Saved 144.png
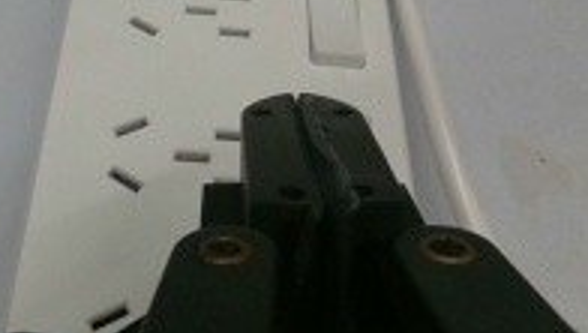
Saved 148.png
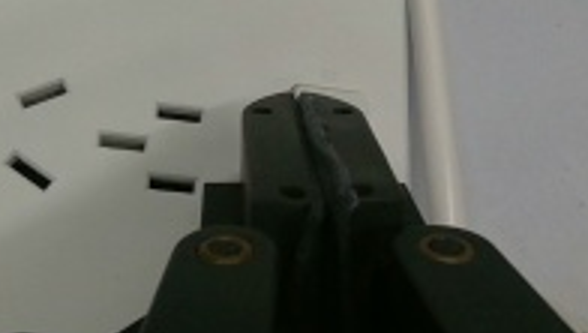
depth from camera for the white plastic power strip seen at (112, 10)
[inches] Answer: 4.5 in.
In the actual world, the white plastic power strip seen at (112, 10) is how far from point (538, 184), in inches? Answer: 4.0 in.
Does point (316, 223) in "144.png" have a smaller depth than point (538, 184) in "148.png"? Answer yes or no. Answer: Yes.
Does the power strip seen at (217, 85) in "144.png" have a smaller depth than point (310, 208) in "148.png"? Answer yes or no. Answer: No.
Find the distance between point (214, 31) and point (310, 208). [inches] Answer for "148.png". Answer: 2.0 in.
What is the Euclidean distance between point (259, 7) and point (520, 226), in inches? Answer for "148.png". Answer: 3.0 in.
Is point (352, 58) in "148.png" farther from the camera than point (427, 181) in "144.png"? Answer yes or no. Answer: No.
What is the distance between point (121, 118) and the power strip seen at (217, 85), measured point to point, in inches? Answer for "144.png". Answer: 1.0 in.
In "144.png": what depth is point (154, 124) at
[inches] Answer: 5.9 in.
